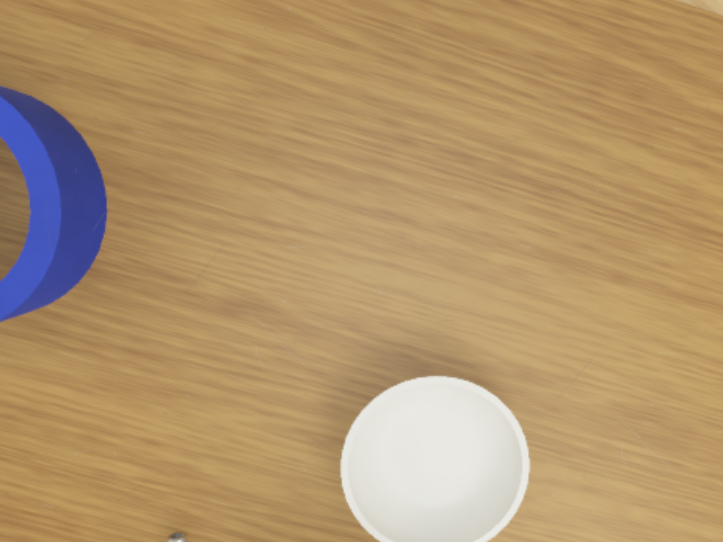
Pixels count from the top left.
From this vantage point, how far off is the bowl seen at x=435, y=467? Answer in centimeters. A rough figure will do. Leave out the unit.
33

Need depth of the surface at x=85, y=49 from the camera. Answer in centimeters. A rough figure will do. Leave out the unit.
32

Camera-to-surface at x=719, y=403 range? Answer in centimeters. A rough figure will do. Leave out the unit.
33

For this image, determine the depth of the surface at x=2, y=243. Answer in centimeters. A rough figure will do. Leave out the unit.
33

